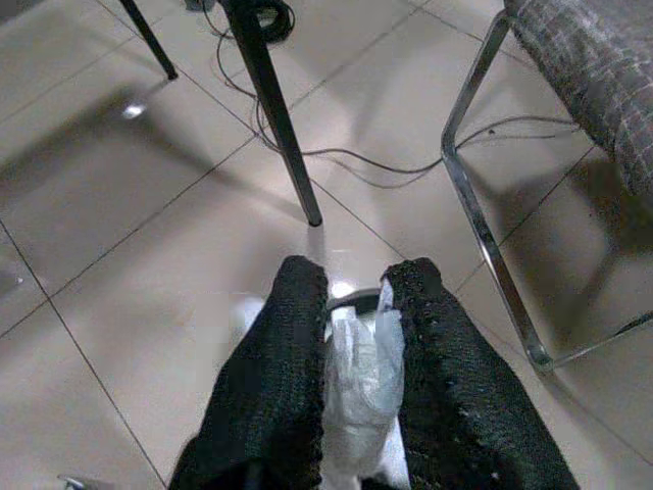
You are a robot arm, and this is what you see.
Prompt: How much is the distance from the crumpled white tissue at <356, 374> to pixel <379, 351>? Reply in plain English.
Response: The crumpled white tissue at <356, 374> and pixel <379, 351> are 0.6 cm apart.

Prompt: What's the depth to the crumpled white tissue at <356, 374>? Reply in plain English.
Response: From the viewpoint of this photo, the crumpled white tissue at <356, 374> is 7.9 cm away.

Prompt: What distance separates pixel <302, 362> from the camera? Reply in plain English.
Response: The distance from the camera to pixel <302, 362> comes out to 6.2 cm.

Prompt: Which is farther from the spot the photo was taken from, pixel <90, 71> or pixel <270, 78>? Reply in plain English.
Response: As for pixel <90, 71> and pixel <270, 78>, the farther away is pixel <90, 71>.

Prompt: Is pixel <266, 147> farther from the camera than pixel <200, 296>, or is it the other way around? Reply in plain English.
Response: In terms of distance to the camera, between pixel <266, 147> and pixel <200, 296> the larger belongs to pixel <266, 147>.

